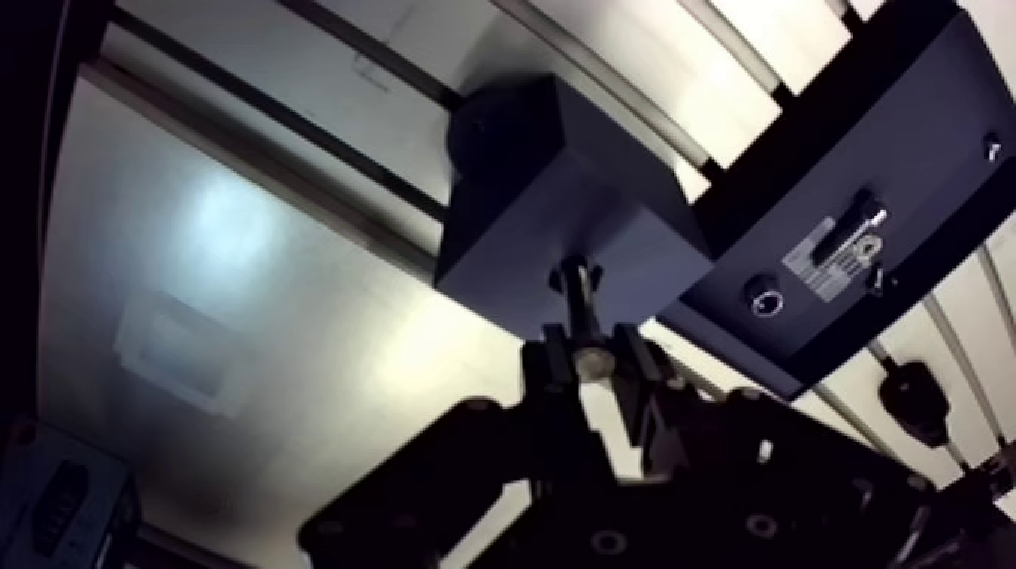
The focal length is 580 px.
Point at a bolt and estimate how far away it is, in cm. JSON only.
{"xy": [575, 298], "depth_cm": 18.8}
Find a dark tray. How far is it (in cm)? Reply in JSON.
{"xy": [907, 120], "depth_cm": 21.5}
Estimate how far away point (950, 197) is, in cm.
23.8
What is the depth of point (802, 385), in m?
0.30
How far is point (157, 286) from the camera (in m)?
0.29
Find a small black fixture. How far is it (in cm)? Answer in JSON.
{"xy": [912, 404], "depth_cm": 33.1}
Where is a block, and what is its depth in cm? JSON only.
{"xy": [560, 197], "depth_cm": 18.6}
